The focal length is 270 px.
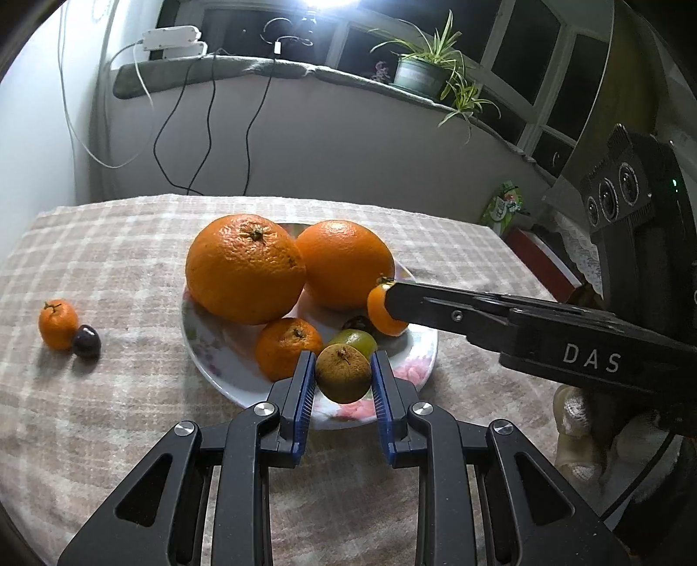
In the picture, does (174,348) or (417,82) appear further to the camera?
(417,82)

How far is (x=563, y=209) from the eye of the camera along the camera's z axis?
2.876ft

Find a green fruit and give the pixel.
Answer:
(355, 341)

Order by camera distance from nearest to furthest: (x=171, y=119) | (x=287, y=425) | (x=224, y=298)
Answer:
(x=287, y=425) < (x=224, y=298) < (x=171, y=119)

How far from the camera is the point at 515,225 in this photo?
792mm

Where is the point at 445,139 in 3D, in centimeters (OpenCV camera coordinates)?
(27.9, -41.0, 61.2)

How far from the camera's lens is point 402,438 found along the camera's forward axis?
71 mm

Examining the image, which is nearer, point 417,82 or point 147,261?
point 147,261

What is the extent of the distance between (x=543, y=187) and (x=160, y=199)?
128.0 cm

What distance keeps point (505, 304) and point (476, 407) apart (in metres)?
0.131

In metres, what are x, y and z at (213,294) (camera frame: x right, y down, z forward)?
(-0.067, 0.003, 0.127)

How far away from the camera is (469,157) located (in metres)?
0.674

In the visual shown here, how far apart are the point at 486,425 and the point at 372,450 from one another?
0.318ft

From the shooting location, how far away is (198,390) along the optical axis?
137 mm

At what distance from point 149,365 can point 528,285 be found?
1.582 ft

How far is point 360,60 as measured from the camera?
0.922 m

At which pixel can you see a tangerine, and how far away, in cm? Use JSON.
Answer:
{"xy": [288, 347], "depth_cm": 13.6}

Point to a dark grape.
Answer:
(86, 342)

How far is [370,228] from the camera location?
13.01 inches

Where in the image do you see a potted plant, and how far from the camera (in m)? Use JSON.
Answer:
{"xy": [425, 72], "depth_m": 0.493}

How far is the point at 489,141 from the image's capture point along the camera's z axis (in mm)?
644
